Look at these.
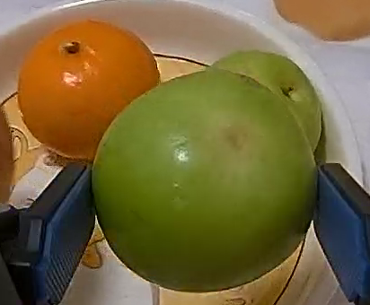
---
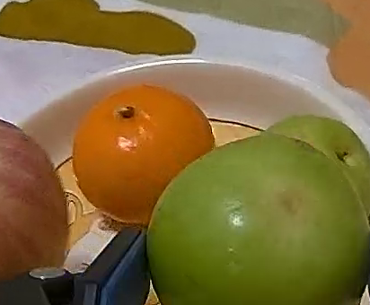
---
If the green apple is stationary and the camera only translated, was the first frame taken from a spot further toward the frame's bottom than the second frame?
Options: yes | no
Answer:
yes
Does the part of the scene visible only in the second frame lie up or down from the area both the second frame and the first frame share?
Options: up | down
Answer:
up
